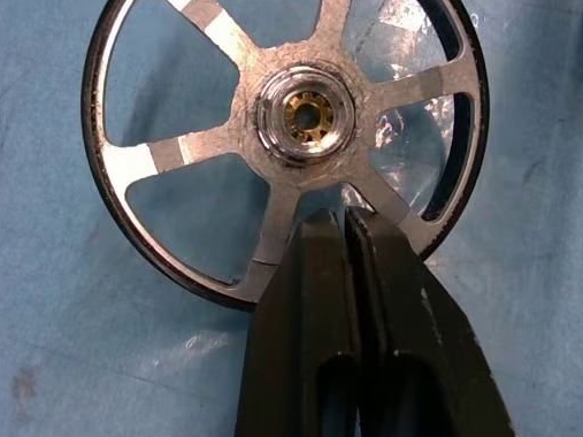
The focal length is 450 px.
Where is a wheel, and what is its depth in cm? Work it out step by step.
Location: (305, 110)
Edge pixels: (87, 152), (476, 36)
Span in pixels = sqrt((476 - 87)^2 + (152 - 36)^2) = 406 px
Physical span: about 8.6 cm
Depth = focal length * physical span / span in pixels = 450 * 8.6 / 406 = 9.5 cm
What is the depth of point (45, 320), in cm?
11.9
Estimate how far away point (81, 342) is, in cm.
11.7
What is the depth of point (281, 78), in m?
0.096
